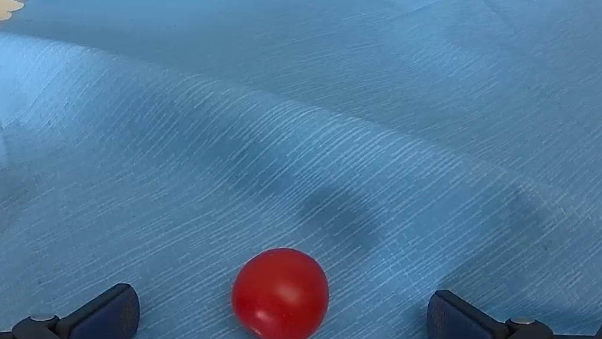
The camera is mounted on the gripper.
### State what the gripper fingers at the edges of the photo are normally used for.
They are used for grasping and holding objects.

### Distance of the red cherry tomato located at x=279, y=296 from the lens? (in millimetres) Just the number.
128

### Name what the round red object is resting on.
A blue cloth

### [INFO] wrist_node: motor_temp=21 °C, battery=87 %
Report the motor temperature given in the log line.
The motor temperature is 21 °C.

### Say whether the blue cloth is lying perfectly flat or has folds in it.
It has folds

